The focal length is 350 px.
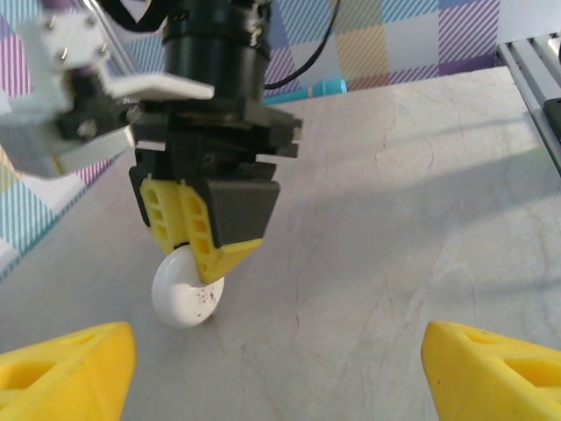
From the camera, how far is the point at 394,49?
2.041 feet

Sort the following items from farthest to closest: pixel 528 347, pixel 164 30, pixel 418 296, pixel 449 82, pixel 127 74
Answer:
1. pixel 127 74
2. pixel 449 82
3. pixel 418 296
4. pixel 164 30
5. pixel 528 347

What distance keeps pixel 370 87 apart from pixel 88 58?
647 mm

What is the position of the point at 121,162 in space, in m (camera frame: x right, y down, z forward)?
(-0.310, -0.099, 0.691)

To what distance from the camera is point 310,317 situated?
0.31 meters

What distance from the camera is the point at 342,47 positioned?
25.35 inches

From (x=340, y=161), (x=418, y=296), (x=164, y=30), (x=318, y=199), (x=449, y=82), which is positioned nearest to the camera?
(x=164, y=30)

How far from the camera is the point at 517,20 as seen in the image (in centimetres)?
54.6

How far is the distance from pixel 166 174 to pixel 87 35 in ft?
0.28

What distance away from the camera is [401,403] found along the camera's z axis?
237 millimetres

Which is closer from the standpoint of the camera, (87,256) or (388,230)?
(388,230)

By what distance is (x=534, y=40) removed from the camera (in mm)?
548

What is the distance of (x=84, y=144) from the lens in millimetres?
127

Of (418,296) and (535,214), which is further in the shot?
(535,214)

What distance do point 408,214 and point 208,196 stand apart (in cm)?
26.1

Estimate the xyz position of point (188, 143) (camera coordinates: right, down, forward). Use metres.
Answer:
(-0.042, -0.033, 0.165)

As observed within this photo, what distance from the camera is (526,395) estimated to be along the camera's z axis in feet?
0.19

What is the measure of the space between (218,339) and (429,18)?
60.1 cm

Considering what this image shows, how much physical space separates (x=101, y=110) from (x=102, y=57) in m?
0.02

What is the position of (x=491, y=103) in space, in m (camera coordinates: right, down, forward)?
(0.291, -0.145, 0.459)

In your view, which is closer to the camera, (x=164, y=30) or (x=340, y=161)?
(x=164, y=30)

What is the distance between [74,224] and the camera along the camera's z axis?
563mm

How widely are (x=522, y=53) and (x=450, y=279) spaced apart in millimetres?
452
